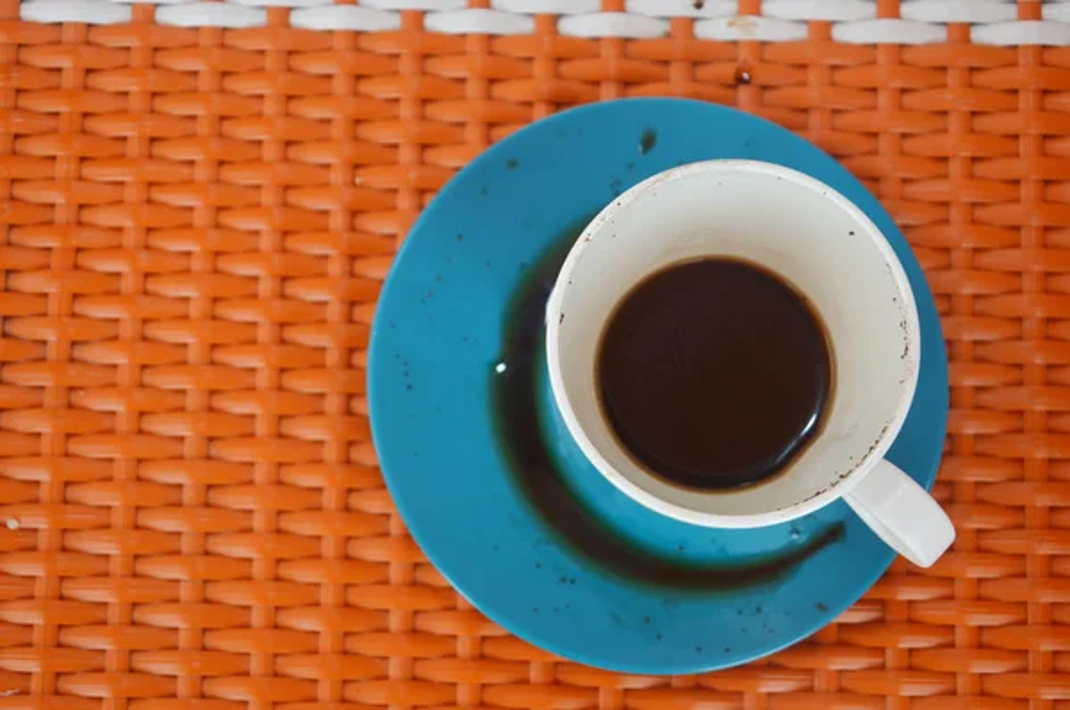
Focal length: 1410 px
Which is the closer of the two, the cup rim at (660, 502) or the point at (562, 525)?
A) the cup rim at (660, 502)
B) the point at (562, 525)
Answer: A
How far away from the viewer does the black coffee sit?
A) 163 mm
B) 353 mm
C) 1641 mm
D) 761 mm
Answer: B
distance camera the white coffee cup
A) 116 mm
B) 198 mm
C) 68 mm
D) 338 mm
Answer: D
